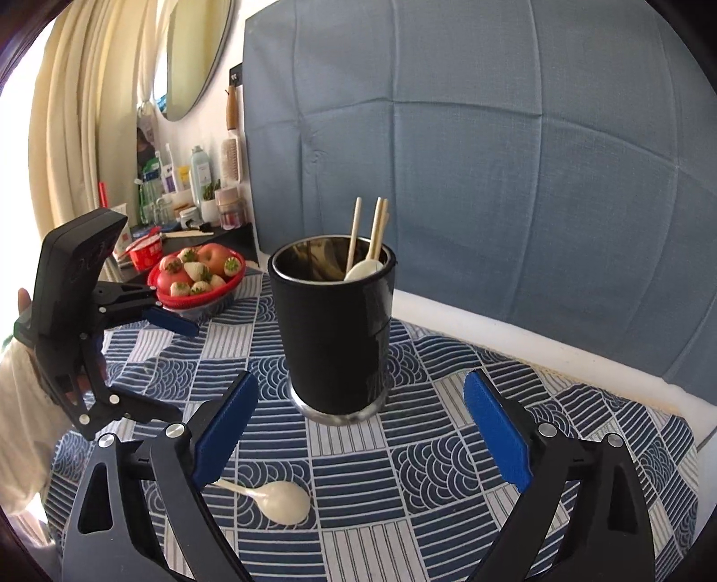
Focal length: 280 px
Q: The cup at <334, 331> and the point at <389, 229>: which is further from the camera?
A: the point at <389, 229>
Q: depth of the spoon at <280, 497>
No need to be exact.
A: around 18 cm
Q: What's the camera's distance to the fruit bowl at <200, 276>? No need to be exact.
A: around 37 cm
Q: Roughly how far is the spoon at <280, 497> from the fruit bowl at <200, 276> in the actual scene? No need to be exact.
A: around 33 cm
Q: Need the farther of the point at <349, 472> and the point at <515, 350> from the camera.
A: the point at <515, 350>
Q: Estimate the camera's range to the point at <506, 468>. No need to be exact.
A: around 7 cm
